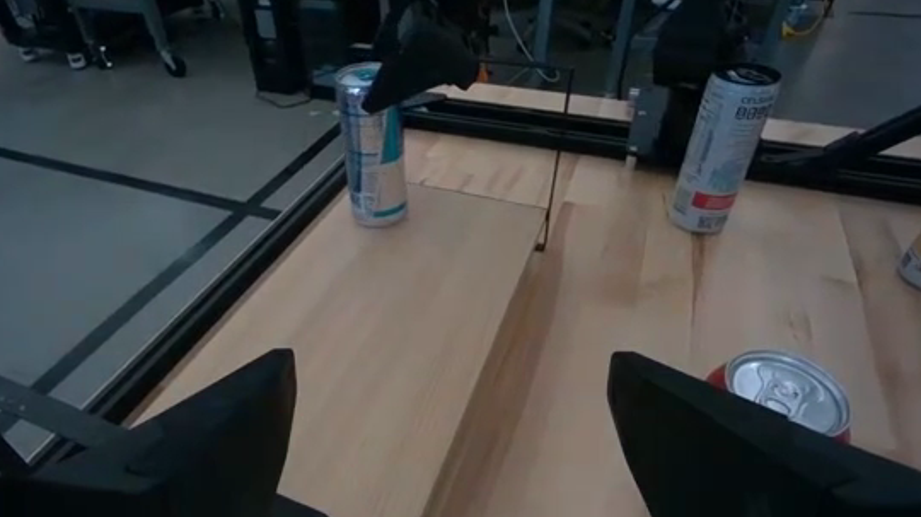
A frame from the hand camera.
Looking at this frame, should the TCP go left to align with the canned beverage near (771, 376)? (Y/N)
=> N
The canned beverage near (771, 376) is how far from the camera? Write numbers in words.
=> twenty-seven centimetres
